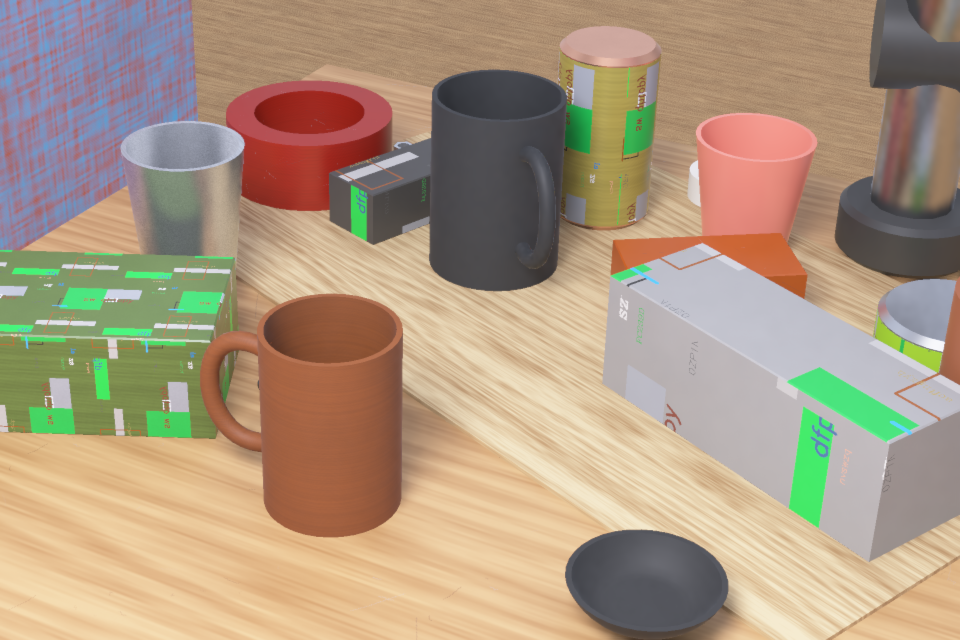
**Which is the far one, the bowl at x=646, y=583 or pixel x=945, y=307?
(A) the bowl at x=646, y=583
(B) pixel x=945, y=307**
(B)

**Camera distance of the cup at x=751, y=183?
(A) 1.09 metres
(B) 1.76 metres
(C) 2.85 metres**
(A)

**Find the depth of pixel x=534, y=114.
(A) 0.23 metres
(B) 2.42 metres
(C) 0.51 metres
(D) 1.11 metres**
(D)

